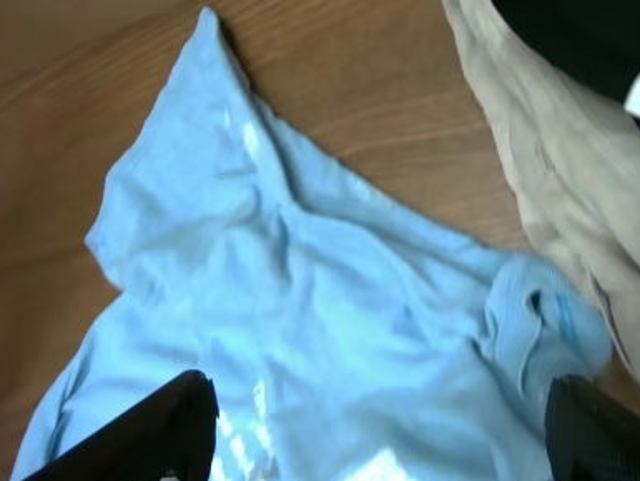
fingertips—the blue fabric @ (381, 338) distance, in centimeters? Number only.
20.8

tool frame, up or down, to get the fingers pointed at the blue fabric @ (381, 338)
down

